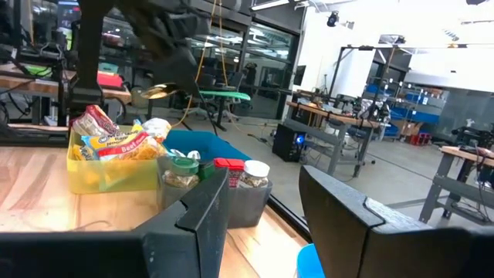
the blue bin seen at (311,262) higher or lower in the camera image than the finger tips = lower
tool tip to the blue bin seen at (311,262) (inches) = 11.7
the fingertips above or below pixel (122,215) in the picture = above
